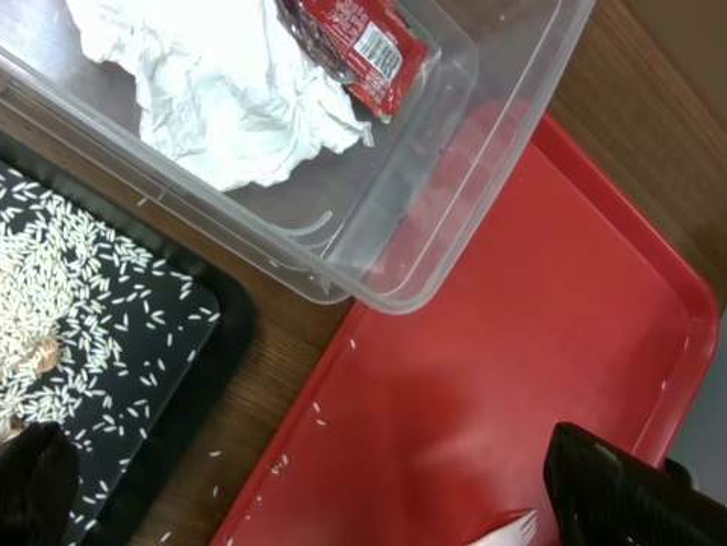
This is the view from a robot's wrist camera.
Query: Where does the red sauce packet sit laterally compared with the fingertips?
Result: 40 millimetres right
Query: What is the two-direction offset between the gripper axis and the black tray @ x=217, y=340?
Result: 50 millimetres left / 77 millimetres down
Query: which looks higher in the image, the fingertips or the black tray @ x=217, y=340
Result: the black tray @ x=217, y=340
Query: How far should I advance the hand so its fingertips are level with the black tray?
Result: 153 millimetres
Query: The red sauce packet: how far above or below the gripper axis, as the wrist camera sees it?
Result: 63 millimetres up
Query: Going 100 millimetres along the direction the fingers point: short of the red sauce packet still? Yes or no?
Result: yes
